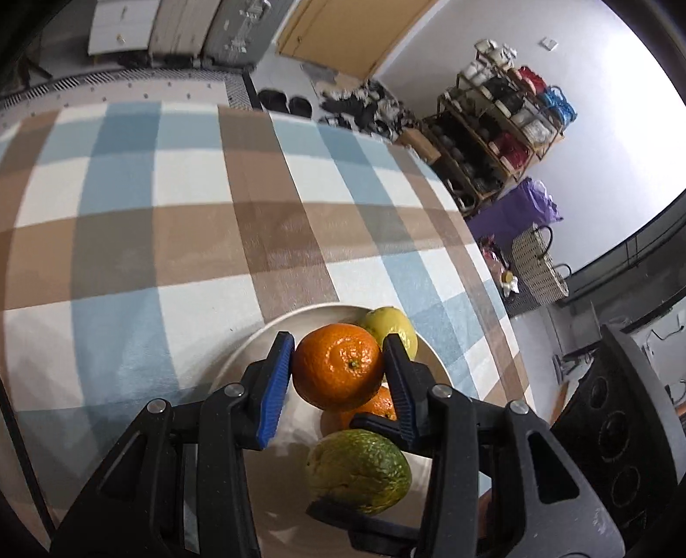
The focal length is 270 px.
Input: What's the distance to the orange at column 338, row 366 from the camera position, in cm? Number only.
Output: 10.5
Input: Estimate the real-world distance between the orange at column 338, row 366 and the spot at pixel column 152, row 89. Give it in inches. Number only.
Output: 51.4
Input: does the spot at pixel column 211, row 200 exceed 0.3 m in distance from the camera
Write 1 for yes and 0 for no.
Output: 0
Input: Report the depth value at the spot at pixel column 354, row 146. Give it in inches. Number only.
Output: 13.0
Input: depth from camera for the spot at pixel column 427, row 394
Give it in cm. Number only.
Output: 8.5
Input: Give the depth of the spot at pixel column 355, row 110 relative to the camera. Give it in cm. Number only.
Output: 130.4
